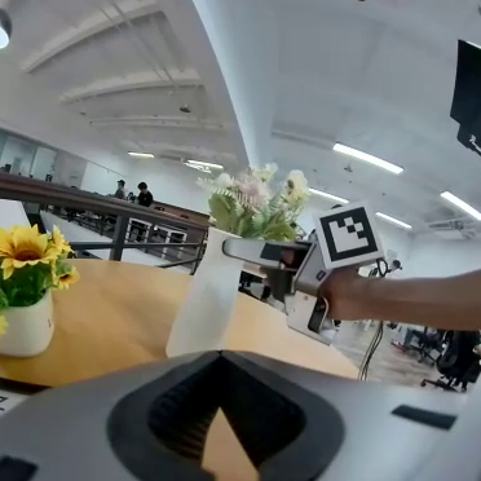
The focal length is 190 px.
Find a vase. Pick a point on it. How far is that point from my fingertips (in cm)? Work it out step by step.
Where the fingertips would meet: at (230, 348), depth ≈ 11.0 cm
Vase: at (199, 326), depth ≈ 26.6 cm
Forward = object depth - fingertip depth = 26.6 - 11.0 = 15.6 cm
Right of the fingertips ≈ -3.3 cm
Down from the fingertips ≈ 4.2 cm
Total distance = √(forward² + right² + down²) = √(15.6² + (-3.3)² + 4.2²) = 16.5 cm
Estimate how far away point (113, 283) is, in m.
0.49
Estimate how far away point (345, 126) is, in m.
2.52
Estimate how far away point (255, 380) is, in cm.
7.4
